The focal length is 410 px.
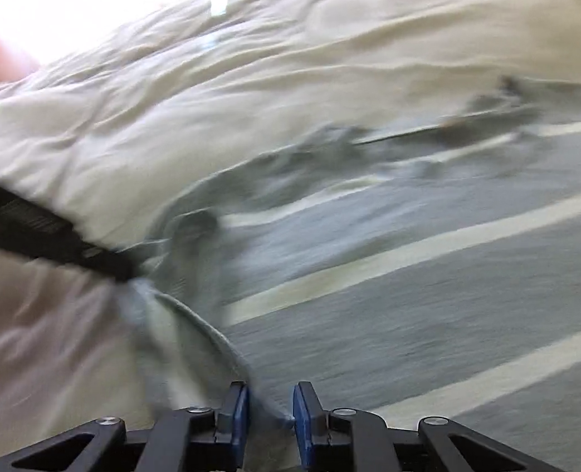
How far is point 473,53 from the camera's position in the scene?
13.34 inches

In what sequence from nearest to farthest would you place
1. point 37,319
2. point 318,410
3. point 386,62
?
point 318,410 < point 37,319 < point 386,62

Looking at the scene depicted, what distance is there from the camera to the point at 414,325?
0.583ft

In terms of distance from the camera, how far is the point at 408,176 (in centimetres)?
25.4

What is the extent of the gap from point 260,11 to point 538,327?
0.68m

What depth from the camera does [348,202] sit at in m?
0.25

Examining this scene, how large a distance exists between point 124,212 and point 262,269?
133 mm

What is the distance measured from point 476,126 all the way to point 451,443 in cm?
25.8

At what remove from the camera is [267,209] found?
26.4 centimetres

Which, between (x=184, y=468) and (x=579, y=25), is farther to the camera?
(x=579, y=25)

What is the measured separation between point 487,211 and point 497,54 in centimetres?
21.1

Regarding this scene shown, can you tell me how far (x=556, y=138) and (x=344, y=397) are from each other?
0.23 meters

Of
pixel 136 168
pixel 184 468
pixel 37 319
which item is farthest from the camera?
pixel 136 168

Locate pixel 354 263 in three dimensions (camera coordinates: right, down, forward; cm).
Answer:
(3.2, 1.4, 21.2)

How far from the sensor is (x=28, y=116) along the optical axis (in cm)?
47.0

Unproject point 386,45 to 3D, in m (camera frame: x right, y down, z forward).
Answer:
(0.100, -0.201, 0.396)

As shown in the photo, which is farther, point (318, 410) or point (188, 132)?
point (188, 132)

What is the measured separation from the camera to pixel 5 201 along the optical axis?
0.507 ft

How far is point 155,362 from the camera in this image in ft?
0.63

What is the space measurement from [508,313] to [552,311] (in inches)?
0.91

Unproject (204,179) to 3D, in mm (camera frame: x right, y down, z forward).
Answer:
(-61, -41, 291)

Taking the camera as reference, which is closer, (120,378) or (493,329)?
(493,329)

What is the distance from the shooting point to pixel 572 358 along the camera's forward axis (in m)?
0.14
